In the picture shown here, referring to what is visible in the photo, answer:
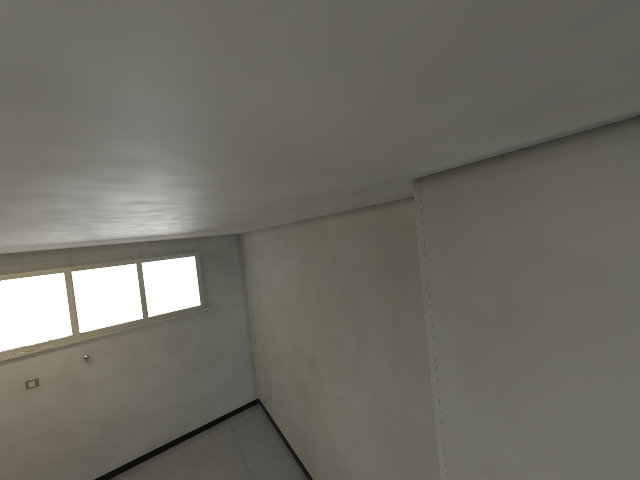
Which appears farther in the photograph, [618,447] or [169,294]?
[169,294]

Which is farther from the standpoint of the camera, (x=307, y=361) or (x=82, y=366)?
(x=82, y=366)

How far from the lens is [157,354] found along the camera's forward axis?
9.538 feet

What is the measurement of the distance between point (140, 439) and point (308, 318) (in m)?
2.735

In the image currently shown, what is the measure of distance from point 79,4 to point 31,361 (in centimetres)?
377.1

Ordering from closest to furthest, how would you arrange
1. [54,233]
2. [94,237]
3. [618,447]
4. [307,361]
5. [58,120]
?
[58,120], [618,447], [54,233], [94,237], [307,361]

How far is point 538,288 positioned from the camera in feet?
1.563

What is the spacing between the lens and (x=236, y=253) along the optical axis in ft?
11.443

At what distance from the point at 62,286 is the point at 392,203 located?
3393 millimetres

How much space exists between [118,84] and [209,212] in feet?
2.604

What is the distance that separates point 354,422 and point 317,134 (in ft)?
6.508

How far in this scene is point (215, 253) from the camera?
332.5 cm

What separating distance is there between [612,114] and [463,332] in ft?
1.647

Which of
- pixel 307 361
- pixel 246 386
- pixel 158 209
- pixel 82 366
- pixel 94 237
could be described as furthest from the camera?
pixel 246 386

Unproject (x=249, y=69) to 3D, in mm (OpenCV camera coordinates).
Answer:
(-53, -129, 177)

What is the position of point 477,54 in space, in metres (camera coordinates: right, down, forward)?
(0.126, -0.148, 0.187)

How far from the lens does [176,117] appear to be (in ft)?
0.758

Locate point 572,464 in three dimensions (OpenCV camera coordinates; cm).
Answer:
(49.6, 44.1, 46.1)

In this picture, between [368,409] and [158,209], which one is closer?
[158,209]

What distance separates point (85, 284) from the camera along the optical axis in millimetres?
2563

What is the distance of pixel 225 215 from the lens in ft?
3.522

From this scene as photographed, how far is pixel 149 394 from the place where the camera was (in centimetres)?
284.8

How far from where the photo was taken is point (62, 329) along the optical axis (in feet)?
8.049
